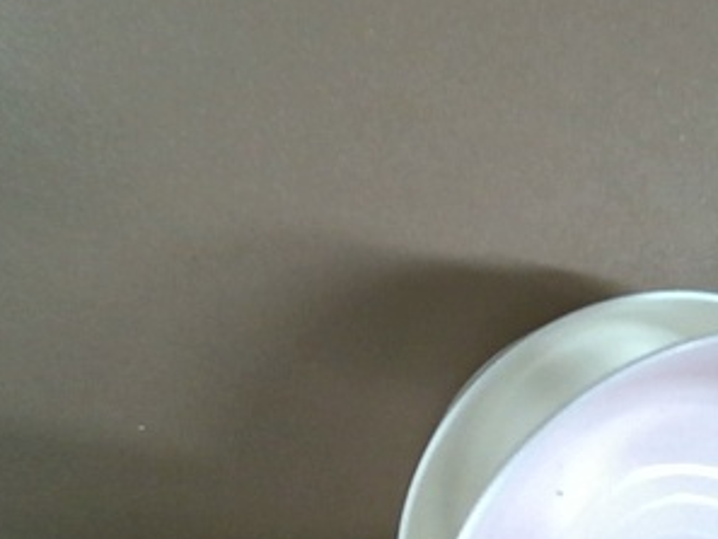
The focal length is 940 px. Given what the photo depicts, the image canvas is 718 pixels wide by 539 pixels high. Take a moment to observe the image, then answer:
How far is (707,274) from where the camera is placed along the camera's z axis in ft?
0.756

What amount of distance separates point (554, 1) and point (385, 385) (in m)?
0.100

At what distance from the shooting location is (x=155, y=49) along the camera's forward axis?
22.0 cm

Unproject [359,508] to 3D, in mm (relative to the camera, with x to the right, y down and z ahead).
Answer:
(0, 59, 229)

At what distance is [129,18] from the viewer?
0.219 m

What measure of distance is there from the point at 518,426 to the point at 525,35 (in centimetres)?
9.3

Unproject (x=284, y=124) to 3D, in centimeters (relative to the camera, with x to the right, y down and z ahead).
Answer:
(-1.6, -3.3, 22.3)

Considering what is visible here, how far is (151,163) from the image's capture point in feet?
0.726

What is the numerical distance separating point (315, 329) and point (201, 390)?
30 mm

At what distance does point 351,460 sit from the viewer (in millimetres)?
228

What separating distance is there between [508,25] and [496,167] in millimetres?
33

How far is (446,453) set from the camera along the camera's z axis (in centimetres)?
22.6

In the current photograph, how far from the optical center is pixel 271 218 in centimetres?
22.4

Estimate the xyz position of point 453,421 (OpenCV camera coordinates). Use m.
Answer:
(0.023, 0.037, 0.226)

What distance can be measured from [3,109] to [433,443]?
0.121m

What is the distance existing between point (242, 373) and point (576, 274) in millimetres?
84

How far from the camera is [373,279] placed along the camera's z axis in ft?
0.741

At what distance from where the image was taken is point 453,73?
22.4 cm
